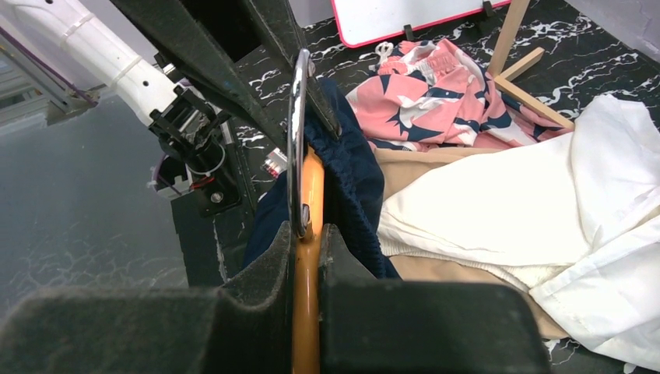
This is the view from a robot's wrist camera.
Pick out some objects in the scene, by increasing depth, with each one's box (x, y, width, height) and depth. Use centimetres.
- white cloth garment: [379, 95, 281, 275], 38.8 cm
- beige cloth garment: [374, 147, 193, 192], 47.6 cm
- wooden stand: [488, 0, 86, 129], 52.7 cm

